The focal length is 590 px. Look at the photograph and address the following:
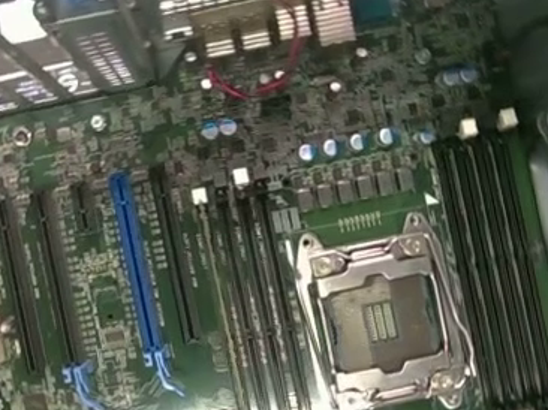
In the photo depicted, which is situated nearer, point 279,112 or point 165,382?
point 165,382

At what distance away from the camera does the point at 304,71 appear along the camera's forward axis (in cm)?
30.8

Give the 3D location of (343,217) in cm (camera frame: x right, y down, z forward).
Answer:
(3.5, 0.7, 30.8)

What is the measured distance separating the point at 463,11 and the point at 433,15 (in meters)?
0.016

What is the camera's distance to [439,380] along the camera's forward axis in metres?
0.306

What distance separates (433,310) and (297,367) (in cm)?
7.5

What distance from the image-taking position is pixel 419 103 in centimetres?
31.4

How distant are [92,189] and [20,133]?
1.87 inches

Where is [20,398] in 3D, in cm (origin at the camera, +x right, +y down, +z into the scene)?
(-13.1, 10.0, 29.0)

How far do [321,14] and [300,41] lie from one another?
0.015m

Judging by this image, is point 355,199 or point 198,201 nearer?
point 198,201

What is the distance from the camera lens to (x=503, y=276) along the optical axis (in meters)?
0.313

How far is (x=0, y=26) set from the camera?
0.626 ft

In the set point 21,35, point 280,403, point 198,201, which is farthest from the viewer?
point 280,403

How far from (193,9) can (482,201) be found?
174 millimetres

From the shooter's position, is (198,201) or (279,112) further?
(279,112)

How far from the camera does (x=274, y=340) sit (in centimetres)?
30.1

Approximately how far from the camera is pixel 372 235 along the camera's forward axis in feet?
1.012

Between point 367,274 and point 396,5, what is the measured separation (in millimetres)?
137

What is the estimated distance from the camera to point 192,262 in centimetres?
30.0

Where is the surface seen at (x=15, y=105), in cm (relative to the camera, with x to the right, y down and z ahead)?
(-12.7, -4.9, 28.0)

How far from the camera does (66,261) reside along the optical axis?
29.4 centimetres

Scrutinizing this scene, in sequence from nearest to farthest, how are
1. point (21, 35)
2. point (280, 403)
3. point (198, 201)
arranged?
1. point (21, 35)
2. point (198, 201)
3. point (280, 403)
